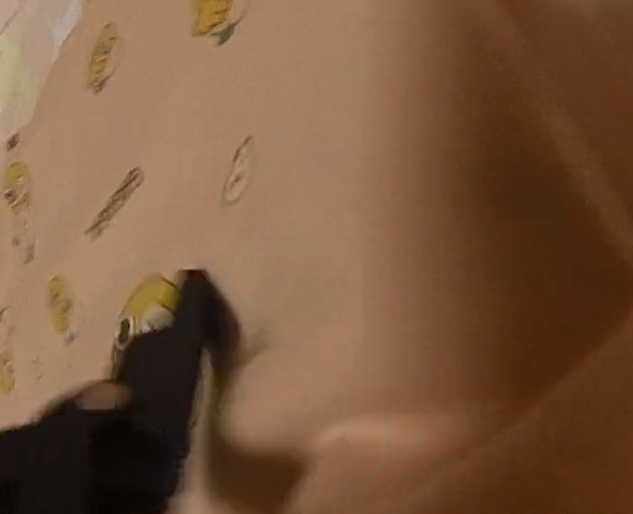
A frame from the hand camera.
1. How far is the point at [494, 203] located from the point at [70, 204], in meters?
approx 0.177 m
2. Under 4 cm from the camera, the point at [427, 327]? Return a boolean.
false
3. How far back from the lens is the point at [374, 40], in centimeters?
Its depth is about 9.8 cm.
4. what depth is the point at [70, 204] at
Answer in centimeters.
It's roughly 21.1 cm from the lens.
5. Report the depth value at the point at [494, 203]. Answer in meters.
About 0.085 m.
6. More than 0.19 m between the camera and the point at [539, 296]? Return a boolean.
false
